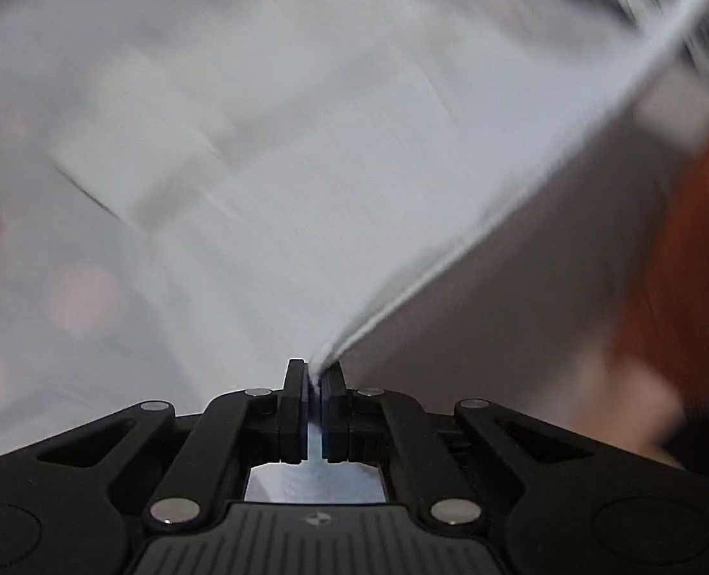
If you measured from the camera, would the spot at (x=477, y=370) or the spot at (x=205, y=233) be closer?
spot at (x=477, y=370)
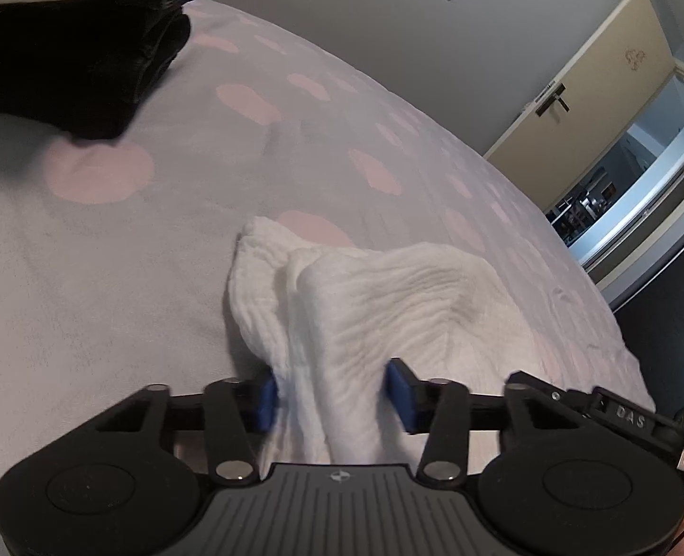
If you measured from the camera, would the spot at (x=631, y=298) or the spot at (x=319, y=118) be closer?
spot at (x=319, y=118)
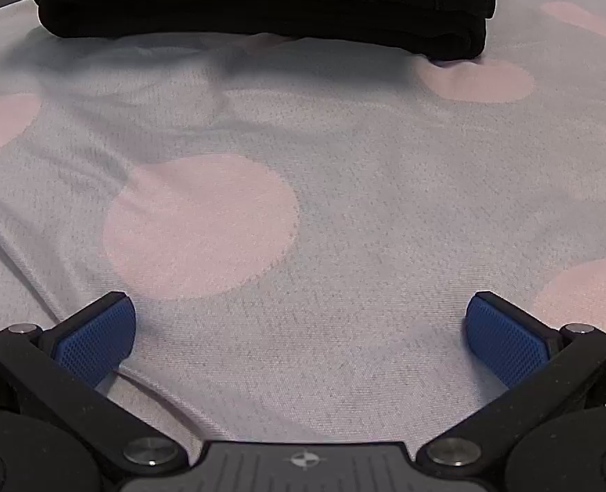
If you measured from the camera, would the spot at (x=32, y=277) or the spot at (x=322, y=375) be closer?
spot at (x=322, y=375)
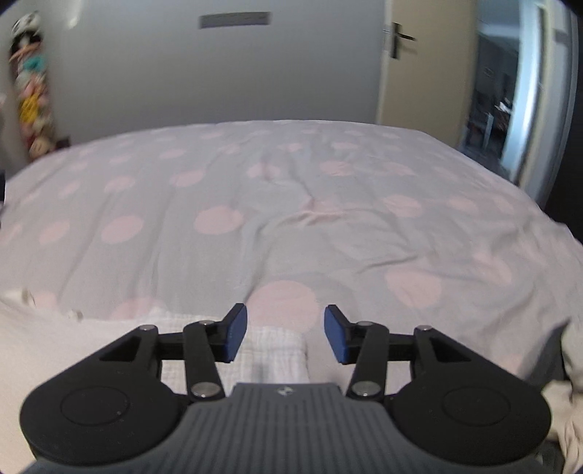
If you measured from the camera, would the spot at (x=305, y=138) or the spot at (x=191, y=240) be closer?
spot at (x=191, y=240)
